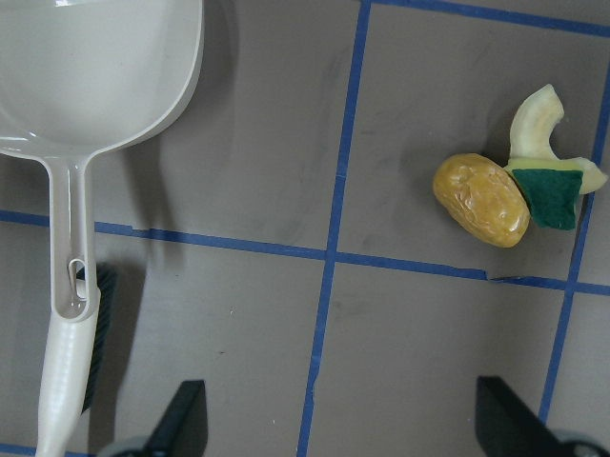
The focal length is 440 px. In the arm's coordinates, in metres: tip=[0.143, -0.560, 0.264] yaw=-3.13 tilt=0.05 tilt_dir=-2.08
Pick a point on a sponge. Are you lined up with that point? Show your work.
Sponge: at (551, 192)
Spot straight below the gripper: (315, 273)
Error right in the picture ≈ 0.194 m
Error up in the picture ≈ 0.072 m
Picture right, in the arm's axes = (cos(yaw), sin(yaw)) = (cos(-3.13), sin(-3.13)) = (-1.000, -0.012)
Picture up, in the arm's axes = (-sin(yaw), cos(yaw)) = (0.012, -1.000)
Move = error right × picture right + error up × picture up = 0.194 × (-1.000, -0.012) + 0.072 × (0.012, -1.000) = (-0.193, -0.074) m
New position = tip + move = (0.143, -0.560) + (-0.193, -0.074) = (-0.050, -0.634) m
Length of the move = √((-0.193)² + (-0.074)²) = 0.207 m
Lined up (within 0.02 m)? 0.207 ≥ 0.02, so no
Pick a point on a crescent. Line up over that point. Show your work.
Crescent: at (533, 120)
Spot straight below the gripper: (315, 273)
Error right in the picture ≈ 0.191 m
Error up in the picture ≈ 0.135 m
Picture right, in the arm's axes = (cos(yaw), sin(yaw)) = (cos(-3.13), sin(-3.13)) = (-1.000, -0.012)
Picture up, in the arm's axes = (-sin(yaw), cos(yaw)) = (0.012, -1.000)
Move = error right × picture right + error up × picture up = 0.191 × (-1.000, -0.012) + 0.135 × (0.012, -1.000) = (-0.189, -0.137) m
New position = tip + move = (0.143, -0.560) + (-0.189, -0.137) = (-0.046, -0.697) m
Length of the move = √((-0.189)² + (-0.137)²) = 0.233 m
Lined up to begin with (within 0.02 m)? 0.233 ≥ 0.02, so no
